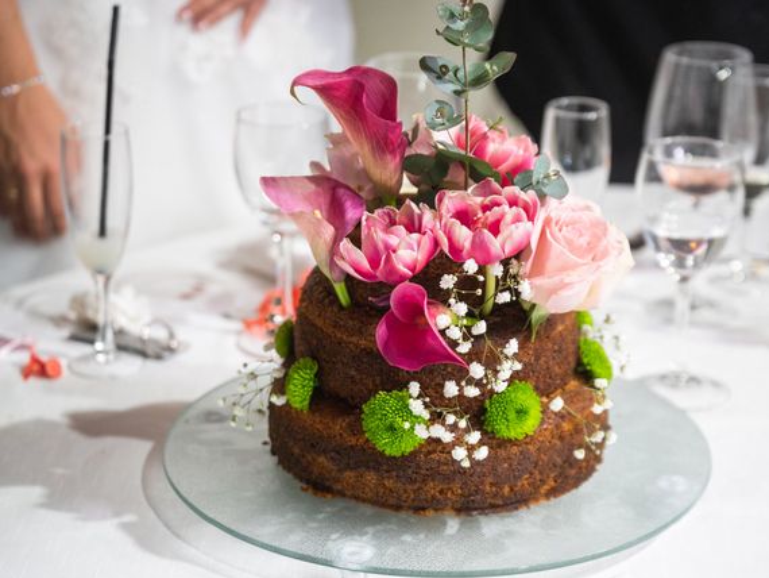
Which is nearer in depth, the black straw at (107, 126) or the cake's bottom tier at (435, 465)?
the cake's bottom tier
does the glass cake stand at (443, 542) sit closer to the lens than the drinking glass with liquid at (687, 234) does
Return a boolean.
true
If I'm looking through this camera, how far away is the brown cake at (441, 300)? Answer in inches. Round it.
40 inches
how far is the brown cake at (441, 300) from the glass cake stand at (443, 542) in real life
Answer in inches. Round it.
6 inches
